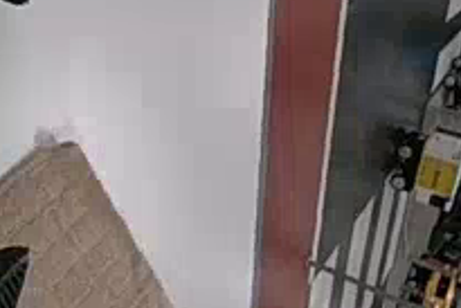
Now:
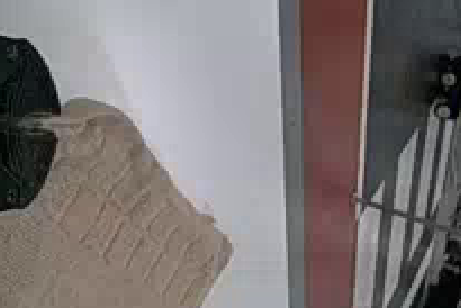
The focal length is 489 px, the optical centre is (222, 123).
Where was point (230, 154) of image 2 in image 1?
[213, 211]
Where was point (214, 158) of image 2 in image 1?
[201, 214]
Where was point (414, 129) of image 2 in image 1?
[371, 197]
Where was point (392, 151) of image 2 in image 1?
[348, 217]
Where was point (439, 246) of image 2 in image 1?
out of view
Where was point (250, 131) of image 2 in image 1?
[231, 193]
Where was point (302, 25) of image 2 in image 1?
[271, 91]
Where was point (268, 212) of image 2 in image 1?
[239, 266]
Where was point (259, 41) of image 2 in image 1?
[246, 118]
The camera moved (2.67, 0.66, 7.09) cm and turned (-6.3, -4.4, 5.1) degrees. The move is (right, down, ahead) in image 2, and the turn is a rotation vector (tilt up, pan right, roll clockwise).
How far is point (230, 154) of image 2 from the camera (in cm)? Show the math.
In image 1: (213, 211)
Lens distortion: small
Corrected for the turn = (213, 211) rotated by (6.3, 4.4, -5.1) degrees = (256, 155)
Parallax in x = 256 − 230 = 26 px
Pixels from centre = 256 − 222 = 34 px
Depth = (focal length × move right − pixels from centre × move ahead) ÷ parallax = (489 × 2.67 − 34 × 7.09) ÷ 26 = (1305.63 − 241.06) ÷ 26 = 1064.57 ÷ 26 = 40.9 cm
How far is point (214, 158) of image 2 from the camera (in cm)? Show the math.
In image 1: (201, 214)
Lens distortion: small
Corrected for the turn = (201, 214) rotated by (6.3, 4.4, -5.1) degrees = (244, 159)
Parallax in x = 244 − 214 = 30 px
Pixels from centre = 244 − 222 = 22 px
Depth = (focal length × move right − pixels from centre × move ahead) ÷ parallax = (489 × 2.67 − 22 × 7.09) ÷ 30 = (1305.63 − 155.98) ÷ 30 = 1149.65 ÷ 30 = 38.3 cm
